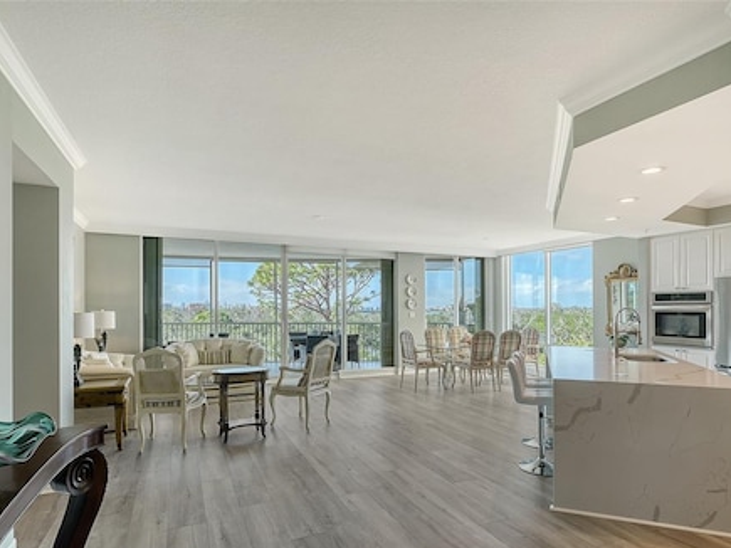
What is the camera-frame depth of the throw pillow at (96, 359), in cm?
507.0
